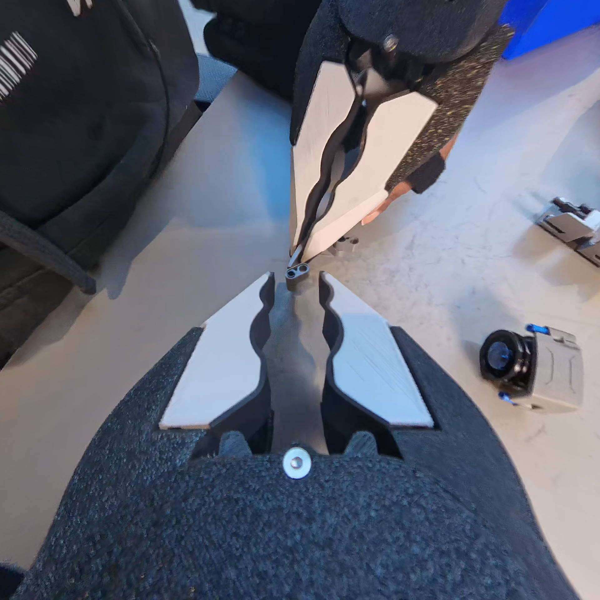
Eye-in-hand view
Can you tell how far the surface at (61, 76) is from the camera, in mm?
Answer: 125mm
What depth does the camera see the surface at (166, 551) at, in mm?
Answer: 41mm
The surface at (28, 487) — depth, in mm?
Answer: 135mm
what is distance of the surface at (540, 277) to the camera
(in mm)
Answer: 179mm
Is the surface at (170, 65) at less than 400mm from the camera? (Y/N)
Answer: Y
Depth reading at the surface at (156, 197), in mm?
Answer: 202mm
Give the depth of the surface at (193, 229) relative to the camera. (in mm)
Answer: 192mm
